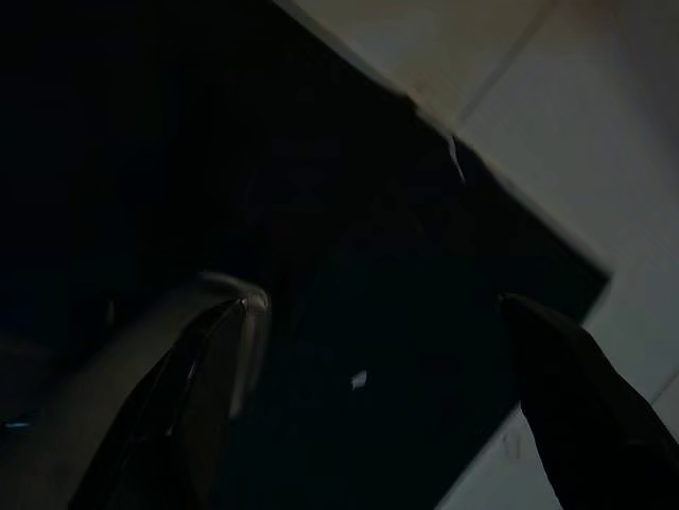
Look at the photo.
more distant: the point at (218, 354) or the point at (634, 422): The point at (218, 354).
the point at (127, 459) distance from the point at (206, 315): 0.039 meters.
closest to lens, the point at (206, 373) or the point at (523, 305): The point at (206, 373).
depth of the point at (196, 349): 0.082 meters.
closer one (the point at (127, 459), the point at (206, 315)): The point at (127, 459).
